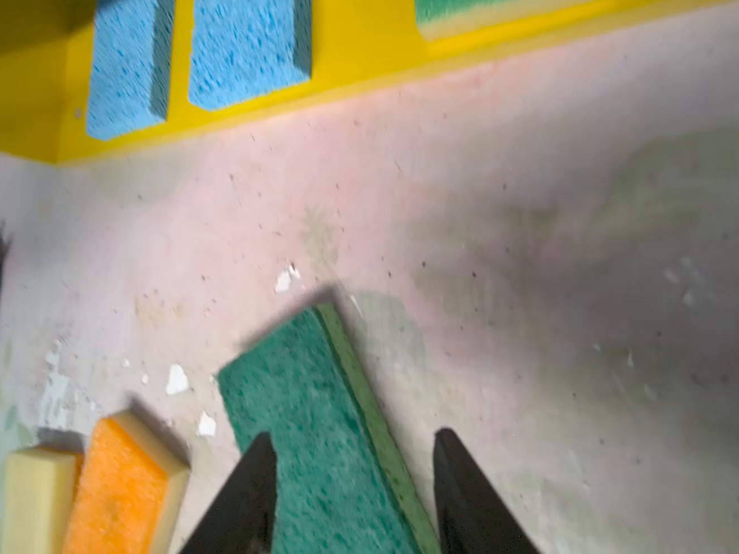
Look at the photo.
<question>If this photo were rotated a quarter turn clockwise, which part would the orange sponge at pixel (131, 487) end up in, top or bottom?</question>
<answer>top</answer>
<question>Which way should the wrist camera pan, left or right, to bring the orange sponge at pixel (131, 487) to the middle of the image?</question>
<answer>left</answer>
